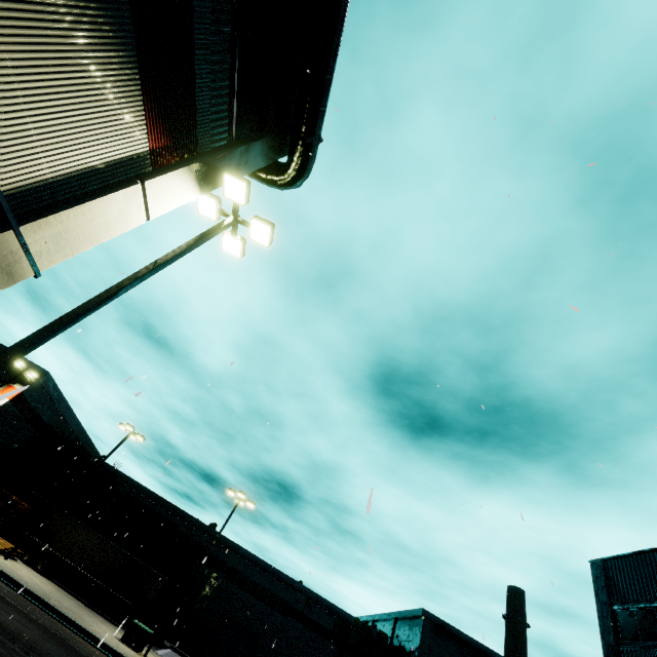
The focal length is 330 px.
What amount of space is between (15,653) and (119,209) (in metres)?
13.3

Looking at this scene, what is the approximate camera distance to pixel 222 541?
43375 mm

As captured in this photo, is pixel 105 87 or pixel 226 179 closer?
pixel 105 87

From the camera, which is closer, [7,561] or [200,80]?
[200,80]

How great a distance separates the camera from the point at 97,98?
5.52m

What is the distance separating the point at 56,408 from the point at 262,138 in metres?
37.7

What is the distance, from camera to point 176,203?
26.4ft

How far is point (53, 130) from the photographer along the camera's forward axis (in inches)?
203

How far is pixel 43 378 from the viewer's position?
3031cm

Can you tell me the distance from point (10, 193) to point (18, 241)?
72 cm

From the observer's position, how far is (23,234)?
17.3ft

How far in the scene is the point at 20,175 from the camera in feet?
16.5

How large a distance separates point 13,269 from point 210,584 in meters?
48.4

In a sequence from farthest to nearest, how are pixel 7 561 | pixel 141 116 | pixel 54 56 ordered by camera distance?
pixel 7 561 → pixel 141 116 → pixel 54 56

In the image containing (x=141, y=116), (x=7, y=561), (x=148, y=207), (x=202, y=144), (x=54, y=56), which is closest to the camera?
(x=54, y=56)

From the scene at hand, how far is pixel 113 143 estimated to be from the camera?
6133mm

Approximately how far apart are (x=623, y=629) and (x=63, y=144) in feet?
101

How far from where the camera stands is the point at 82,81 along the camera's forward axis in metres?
5.21

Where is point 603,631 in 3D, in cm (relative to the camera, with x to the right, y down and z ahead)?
(1549, 1711, 1853)

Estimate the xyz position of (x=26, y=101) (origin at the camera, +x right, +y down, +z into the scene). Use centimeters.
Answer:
(-431, -324, 469)

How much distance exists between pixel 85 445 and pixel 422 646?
49046mm

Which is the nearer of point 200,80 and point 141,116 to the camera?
point 141,116

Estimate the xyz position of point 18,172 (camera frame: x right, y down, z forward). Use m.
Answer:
(-4.72, -2.37, 5.01)
